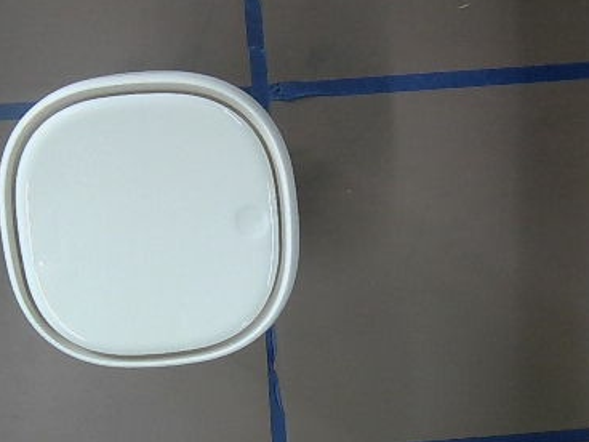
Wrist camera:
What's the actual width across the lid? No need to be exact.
around 13 cm
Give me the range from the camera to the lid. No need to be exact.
around 33 cm
